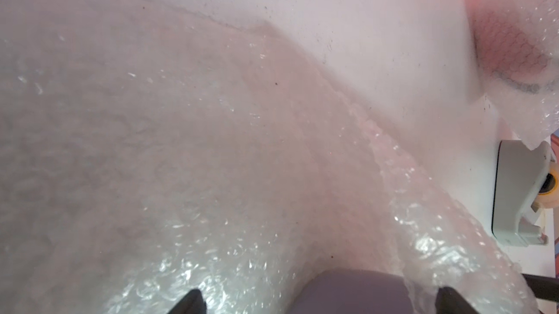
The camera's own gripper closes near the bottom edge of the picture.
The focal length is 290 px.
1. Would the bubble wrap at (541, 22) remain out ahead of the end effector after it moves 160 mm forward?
yes
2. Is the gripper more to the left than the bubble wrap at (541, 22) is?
yes
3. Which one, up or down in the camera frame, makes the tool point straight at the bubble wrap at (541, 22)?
up
